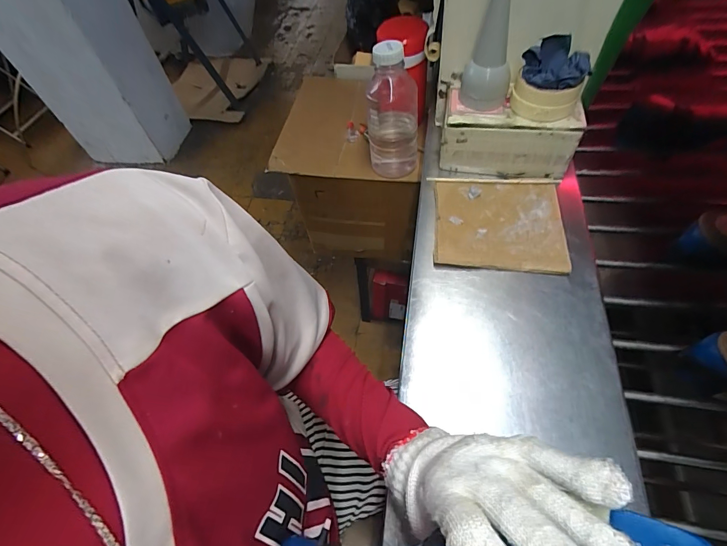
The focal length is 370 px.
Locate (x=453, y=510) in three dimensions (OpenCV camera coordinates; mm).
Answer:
(46, 122, 192)

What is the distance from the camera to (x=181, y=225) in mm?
199

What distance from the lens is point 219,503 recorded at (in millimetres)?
200

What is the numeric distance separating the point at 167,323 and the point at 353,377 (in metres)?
0.214

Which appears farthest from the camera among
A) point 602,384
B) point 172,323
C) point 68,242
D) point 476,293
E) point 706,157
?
point 706,157

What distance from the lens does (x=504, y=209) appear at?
1.805ft

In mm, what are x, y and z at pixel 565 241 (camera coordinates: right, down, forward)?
(276, -43, 510)

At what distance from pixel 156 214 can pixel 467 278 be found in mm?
393

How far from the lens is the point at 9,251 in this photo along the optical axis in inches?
5.92

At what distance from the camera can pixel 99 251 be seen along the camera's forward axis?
168 millimetres

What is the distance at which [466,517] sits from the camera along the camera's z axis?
0.609 feet

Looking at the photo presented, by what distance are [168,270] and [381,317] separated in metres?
1.152

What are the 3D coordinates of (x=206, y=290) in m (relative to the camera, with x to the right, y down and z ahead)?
(-0.087, 0.010, 0.206)

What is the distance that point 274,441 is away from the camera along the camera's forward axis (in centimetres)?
25.3

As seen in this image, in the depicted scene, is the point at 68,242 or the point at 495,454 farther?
the point at 495,454

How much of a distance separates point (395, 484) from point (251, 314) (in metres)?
0.167

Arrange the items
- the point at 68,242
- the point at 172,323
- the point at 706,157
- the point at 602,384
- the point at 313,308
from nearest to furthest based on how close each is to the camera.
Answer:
1. the point at 68,242
2. the point at 172,323
3. the point at 313,308
4. the point at 602,384
5. the point at 706,157

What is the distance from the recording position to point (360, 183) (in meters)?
0.756

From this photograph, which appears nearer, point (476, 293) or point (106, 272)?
point (106, 272)

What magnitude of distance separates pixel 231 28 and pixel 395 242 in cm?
223.5

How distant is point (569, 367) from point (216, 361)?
0.375 metres

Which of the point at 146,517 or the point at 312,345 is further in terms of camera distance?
the point at 312,345

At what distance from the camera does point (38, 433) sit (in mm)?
135
